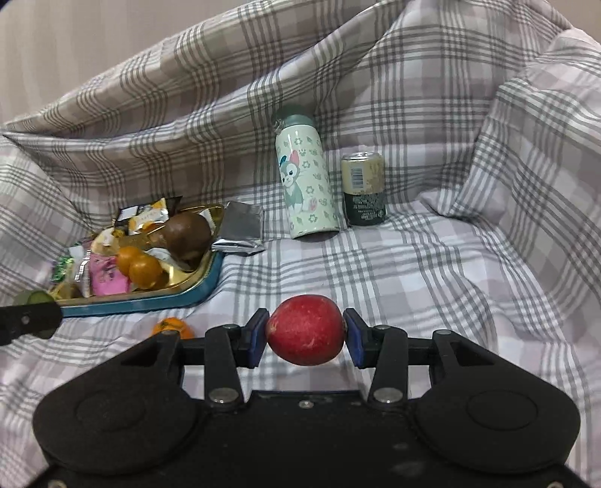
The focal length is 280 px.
What margin of depth does pixel [265, 234] have over pixel [197, 381]? I need it in cm.
Answer:
17.3 centimeters
How far away from the viewer does pixel [221, 277] sit? I need it in cm.
Answer:
31.8 centimeters
What margin of depth does pixel [184, 125] have over pixel [466, 243]? I need it in cm.
Answer:
5.9 centimeters
Depth ordering question: pixel [293, 330] in front of pixel [317, 156] relative to the camera? True or false?
Answer:
True
What's the spatial distance between pixel [197, 381] and pixel [221, 277]? I need it in cm.
Answer:
13.3 centimeters
